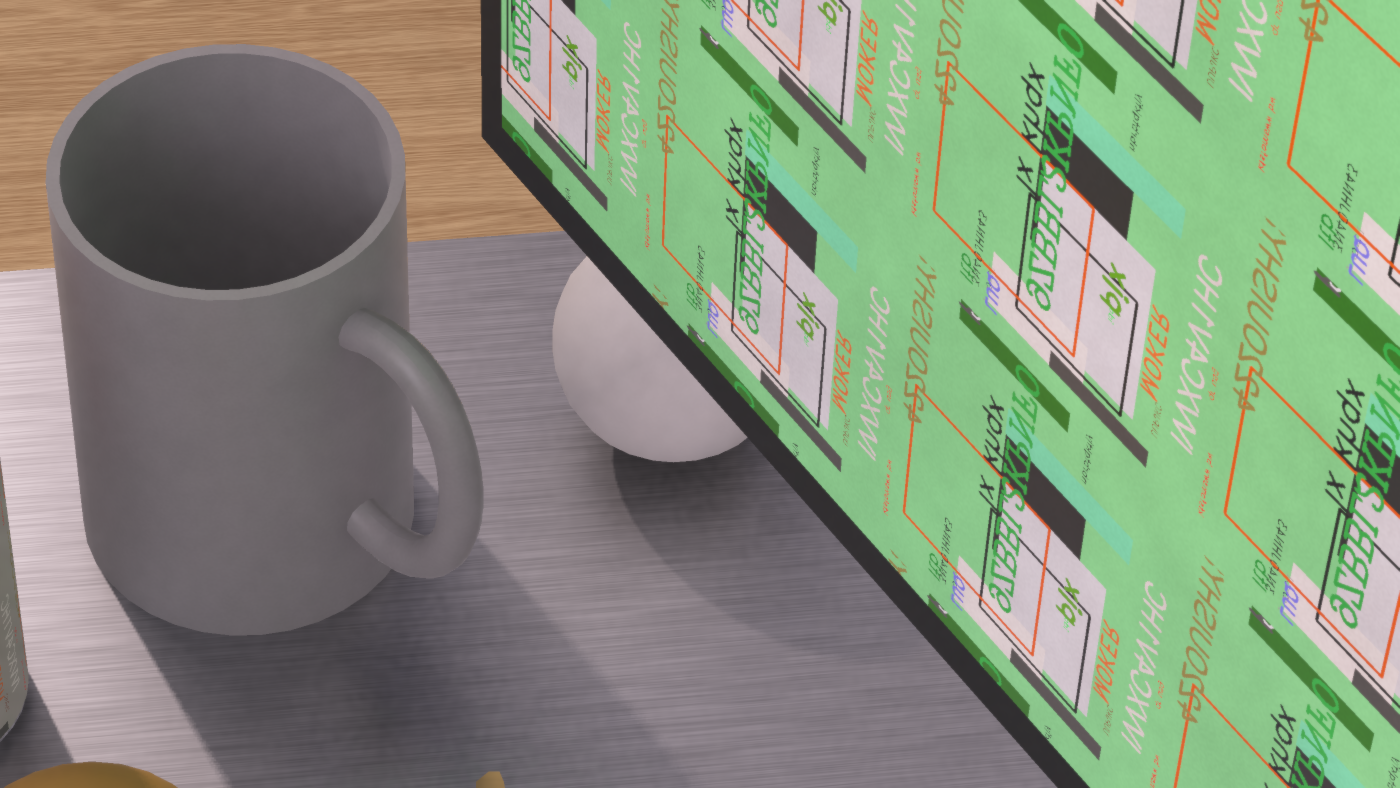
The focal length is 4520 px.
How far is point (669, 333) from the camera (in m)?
0.94
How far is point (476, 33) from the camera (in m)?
2.19
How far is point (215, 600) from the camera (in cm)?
104.3
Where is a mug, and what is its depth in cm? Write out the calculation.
Location: (253, 389)
Endpoints: (173, 51), (313, 622)
Apparent size = √((313 - 173)² + (622 - 51)²) = 588 px
Real size ≈ 13.8 cm
Depth = focal length × real size / apparent size = 4520 × 13.8 / 588 = 106.1 cm
